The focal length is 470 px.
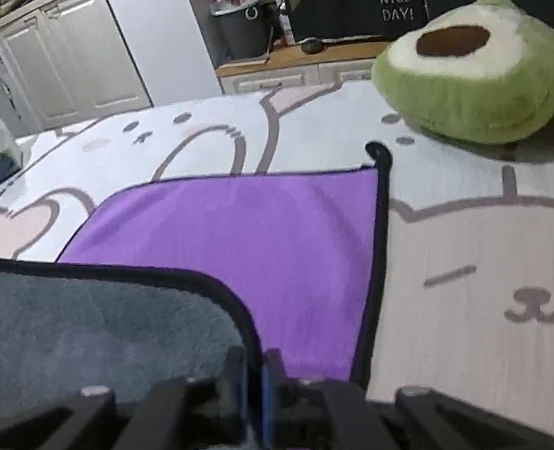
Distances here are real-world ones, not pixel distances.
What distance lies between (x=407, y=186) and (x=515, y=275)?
0.119 metres

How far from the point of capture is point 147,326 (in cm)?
16.3

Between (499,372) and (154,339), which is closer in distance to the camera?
(154,339)

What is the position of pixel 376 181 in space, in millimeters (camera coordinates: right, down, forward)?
(79, -35, 367)

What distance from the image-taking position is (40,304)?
0.185 meters

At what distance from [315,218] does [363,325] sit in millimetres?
106

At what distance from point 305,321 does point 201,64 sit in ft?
6.909

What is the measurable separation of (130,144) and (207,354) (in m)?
0.452

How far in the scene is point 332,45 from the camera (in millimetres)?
2033

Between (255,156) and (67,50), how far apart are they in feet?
7.718

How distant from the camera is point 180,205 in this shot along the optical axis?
16.04 inches

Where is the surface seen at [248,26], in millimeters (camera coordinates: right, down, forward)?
(-125, -928, 2066)

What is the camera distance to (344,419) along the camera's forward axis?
0.077m

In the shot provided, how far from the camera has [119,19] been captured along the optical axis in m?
2.088

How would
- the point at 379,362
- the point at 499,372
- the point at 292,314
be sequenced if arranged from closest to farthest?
the point at 499,372 → the point at 379,362 → the point at 292,314

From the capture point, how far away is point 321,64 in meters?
2.001

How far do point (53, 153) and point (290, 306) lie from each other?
492 millimetres

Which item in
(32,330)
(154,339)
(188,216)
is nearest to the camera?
(154,339)

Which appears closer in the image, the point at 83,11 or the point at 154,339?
the point at 154,339

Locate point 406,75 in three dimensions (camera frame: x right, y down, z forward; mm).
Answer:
(107, -123, 365)

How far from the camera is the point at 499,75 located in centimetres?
30.8

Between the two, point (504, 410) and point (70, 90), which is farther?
point (70, 90)

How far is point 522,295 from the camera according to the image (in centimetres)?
25.3
